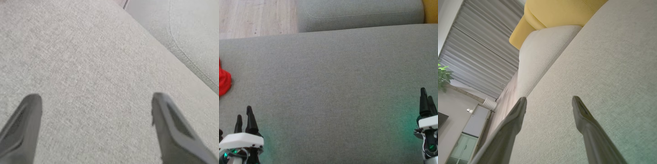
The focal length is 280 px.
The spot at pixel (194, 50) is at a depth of 623 millimetres.
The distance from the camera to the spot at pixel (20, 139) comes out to 82 millimetres.
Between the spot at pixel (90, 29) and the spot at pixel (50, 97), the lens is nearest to the spot at pixel (50, 97).
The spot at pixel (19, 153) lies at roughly 78 millimetres from the camera.
